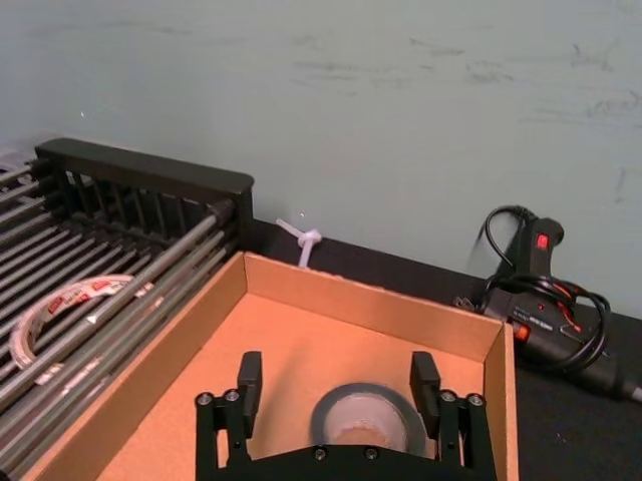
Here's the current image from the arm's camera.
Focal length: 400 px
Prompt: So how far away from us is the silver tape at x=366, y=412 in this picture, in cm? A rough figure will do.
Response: About 23 cm.

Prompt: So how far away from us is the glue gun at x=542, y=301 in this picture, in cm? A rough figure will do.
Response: About 27 cm.

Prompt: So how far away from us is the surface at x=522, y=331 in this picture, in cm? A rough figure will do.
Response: About 26 cm.

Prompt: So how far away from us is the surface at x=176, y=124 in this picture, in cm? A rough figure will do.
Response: About 42 cm.

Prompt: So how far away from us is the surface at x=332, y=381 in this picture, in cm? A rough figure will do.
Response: About 26 cm.

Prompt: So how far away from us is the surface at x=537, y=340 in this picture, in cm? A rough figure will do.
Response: About 26 cm.

